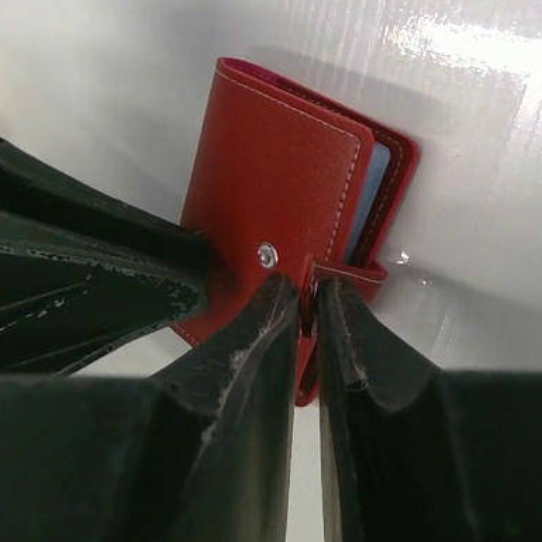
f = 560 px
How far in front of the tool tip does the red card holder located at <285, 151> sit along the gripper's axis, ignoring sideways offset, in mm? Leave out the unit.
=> 41
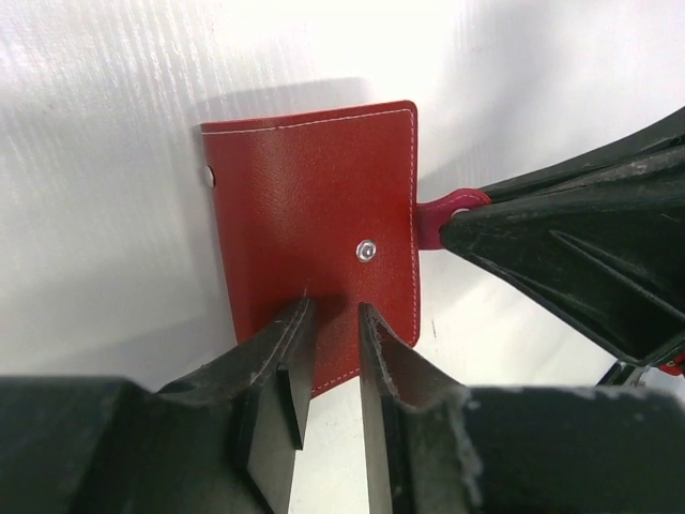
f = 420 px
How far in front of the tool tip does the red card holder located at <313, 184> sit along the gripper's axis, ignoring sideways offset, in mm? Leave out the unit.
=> 26
